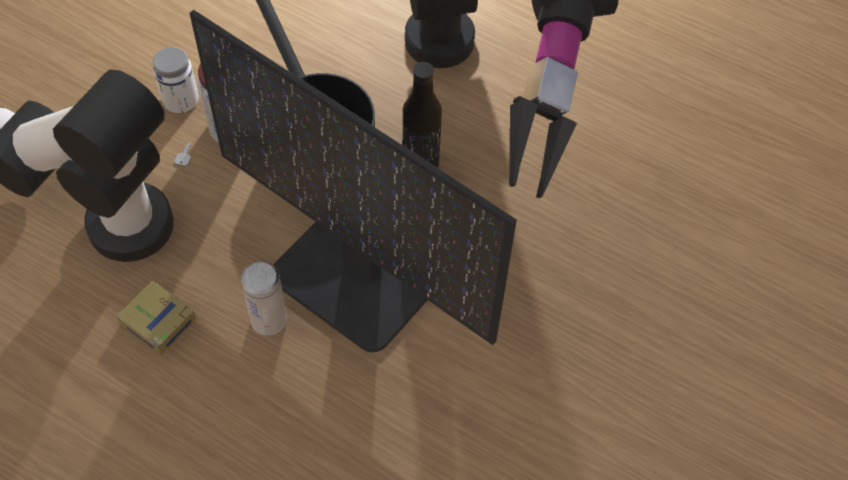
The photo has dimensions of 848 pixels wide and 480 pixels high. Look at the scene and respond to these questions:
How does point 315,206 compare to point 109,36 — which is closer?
point 315,206

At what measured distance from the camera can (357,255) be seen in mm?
1660

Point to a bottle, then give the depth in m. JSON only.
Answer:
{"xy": [422, 116], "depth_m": 1.686}

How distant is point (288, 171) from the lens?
1.583 metres

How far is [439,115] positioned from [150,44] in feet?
1.878

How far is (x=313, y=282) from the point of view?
5.570ft

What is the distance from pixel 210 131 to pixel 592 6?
670 mm

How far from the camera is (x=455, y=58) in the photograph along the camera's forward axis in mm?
1915

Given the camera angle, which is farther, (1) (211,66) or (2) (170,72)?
(2) (170,72)

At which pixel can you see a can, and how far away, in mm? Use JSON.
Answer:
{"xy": [264, 298], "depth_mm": 1560}

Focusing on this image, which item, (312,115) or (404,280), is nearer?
(312,115)

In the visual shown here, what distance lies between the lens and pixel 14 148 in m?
1.650

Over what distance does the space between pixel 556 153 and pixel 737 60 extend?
65.0 centimetres

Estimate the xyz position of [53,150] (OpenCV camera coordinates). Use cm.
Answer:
(-51.4, -12.4, 156.6)

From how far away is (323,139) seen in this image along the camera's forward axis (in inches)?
56.74

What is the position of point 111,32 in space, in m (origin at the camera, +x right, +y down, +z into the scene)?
(-0.543, -0.360, 1.959)

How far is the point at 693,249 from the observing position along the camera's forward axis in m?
1.753

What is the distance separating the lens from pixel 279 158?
1572 millimetres

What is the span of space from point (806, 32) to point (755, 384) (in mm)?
704
